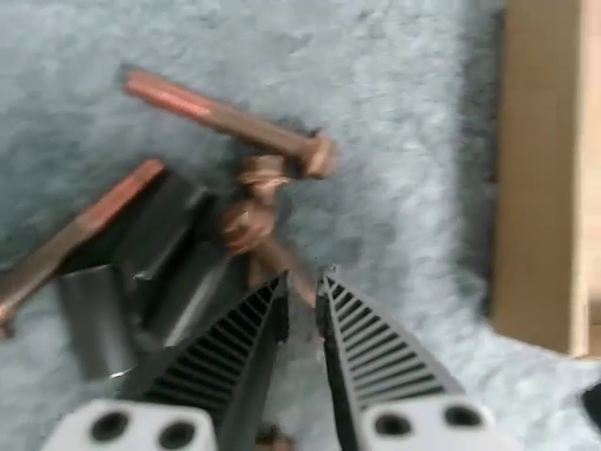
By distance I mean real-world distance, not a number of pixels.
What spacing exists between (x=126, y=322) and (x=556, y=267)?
0.152 meters

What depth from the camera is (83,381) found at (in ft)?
0.442

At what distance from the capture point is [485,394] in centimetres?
18.9

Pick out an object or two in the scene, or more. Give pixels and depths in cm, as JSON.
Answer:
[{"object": "bolts", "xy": [231, 118], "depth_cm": 14.4}]

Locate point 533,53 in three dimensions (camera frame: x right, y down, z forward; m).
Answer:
(0.095, -0.071, 0.172)

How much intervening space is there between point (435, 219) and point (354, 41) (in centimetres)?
8.0

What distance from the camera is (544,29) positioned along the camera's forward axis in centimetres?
16.8

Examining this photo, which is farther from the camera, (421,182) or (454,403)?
(421,182)

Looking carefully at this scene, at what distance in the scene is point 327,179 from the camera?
0.164 meters

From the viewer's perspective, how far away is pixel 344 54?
0.546 ft

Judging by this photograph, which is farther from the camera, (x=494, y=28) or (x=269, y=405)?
(x=494, y=28)

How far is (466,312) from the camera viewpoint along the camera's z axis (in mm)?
185

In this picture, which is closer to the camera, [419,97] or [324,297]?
[324,297]

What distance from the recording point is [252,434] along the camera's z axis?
100 mm

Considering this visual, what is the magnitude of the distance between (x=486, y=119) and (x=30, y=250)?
0.606ft

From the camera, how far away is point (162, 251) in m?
0.130

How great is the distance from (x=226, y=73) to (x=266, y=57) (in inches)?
0.65

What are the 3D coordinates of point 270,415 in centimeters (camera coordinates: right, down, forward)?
(-1.0, 6.9, 15.5)
